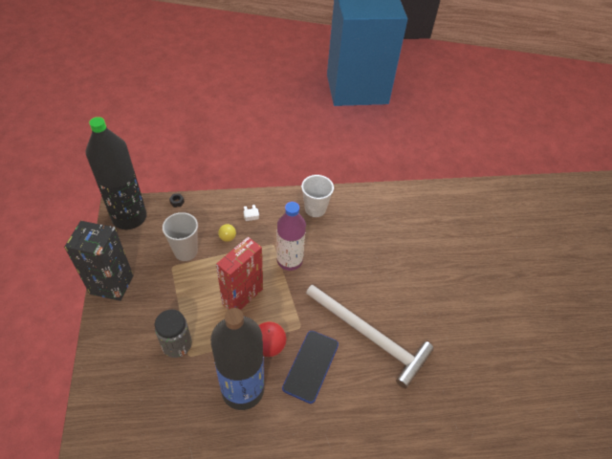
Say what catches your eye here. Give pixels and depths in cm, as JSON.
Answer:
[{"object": "box", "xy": [99, 260], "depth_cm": 106.5}, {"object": "ball", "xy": [227, 232], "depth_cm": 127.6}, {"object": "cup", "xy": [316, 190], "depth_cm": 137.4}]

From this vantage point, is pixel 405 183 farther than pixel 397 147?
No

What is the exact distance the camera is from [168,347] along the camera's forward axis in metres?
1.07

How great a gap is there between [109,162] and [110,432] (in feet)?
1.80

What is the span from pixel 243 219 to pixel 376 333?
451mm

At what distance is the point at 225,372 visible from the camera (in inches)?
36.07

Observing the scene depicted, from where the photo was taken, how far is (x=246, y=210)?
1346mm

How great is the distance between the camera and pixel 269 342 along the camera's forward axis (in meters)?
1.08

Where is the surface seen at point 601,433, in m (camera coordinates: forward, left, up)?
(1.064, -0.597, -0.412)

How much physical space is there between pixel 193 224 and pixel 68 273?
53.46 inches

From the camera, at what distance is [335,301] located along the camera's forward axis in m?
1.19

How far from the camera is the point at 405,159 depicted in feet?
9.40

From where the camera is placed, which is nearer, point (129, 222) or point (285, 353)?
point (285, 353)

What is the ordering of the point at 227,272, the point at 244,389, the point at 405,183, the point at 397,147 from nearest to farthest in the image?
the point at 244,389 → the point at 227,272 → the point at 405,183 → the point at 397,147

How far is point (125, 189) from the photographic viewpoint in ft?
3.98

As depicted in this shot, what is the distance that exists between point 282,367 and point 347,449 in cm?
20.9

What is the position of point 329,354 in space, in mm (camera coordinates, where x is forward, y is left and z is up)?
(1131, -50, -267)

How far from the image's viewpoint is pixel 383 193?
4.697ft
